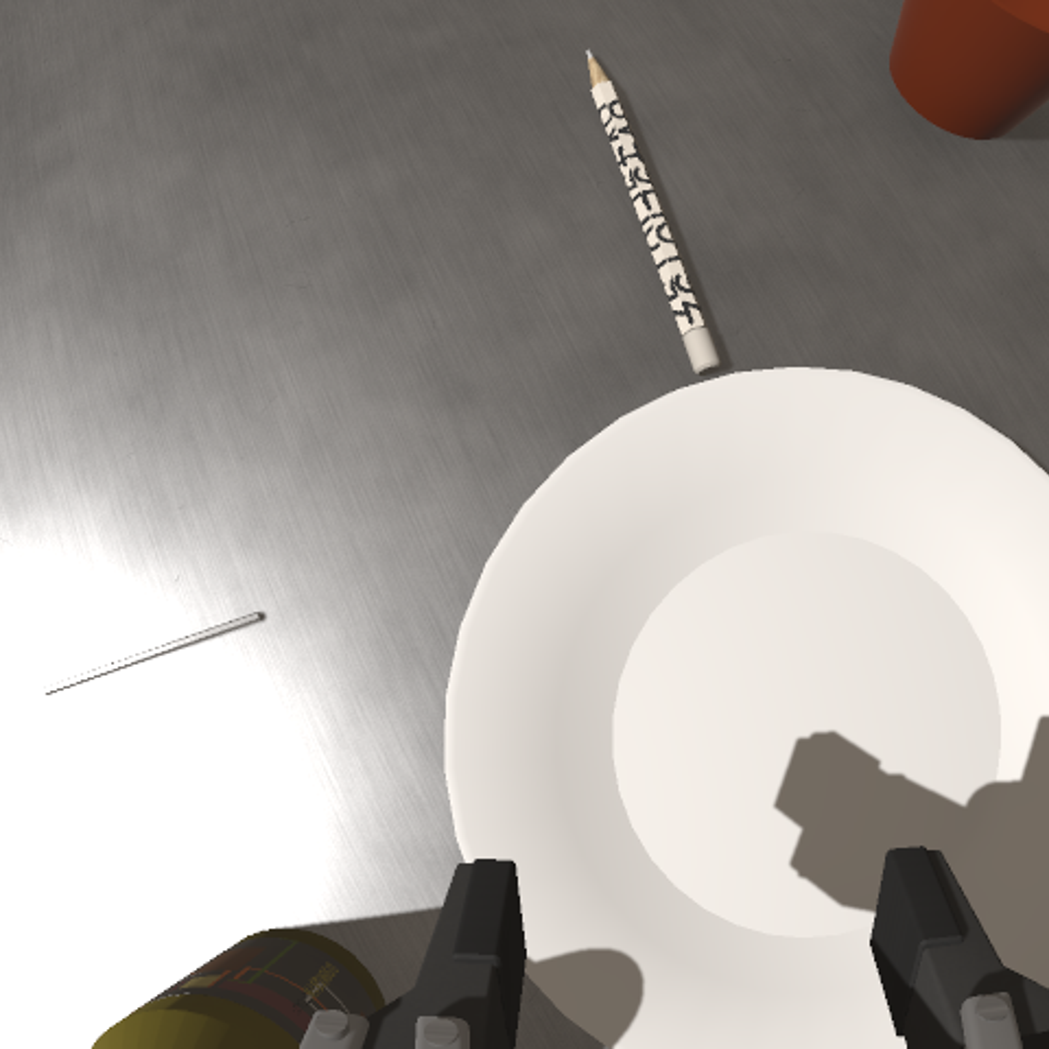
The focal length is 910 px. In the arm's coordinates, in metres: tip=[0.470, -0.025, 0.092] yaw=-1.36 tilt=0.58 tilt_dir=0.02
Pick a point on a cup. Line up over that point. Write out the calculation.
Cup: at (999, 55)
Spot straight below the gripper: (628, 838)
Offset right in the picture ≈ 0.131 m
Offset up in the picture ≈ 0.256 m
Picture right, in the arm's axes = (cos(yaw), sin(yaw)) = (cos(-1.36), sin(-1.36)) = (0.209, -0.978)
Picture up, in the arm's axes = (-sin(yaw), cos(yaw)) = (0.978, 0.209)
Move = offset right × picture right + offset up × picture up = 0.131 × (0.209, -0.978) + 0.256 × (0.978, 0.209) = (0.278, -0.075) m
Target = tip + move = (0.470, -0.025) + (0.278, -0.075) = (0.748, -0.100) m
Length of the move = √(0.278² + (-0.075)²) = 0.288 m
Lined up before the move (within 0.02 m)? 0.288 ≥ 0.02, so no
